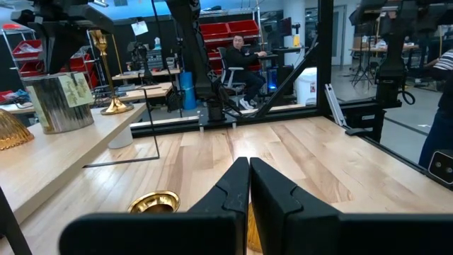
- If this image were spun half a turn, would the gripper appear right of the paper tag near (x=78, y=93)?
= no
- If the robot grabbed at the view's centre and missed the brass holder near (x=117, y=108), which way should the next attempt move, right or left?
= left
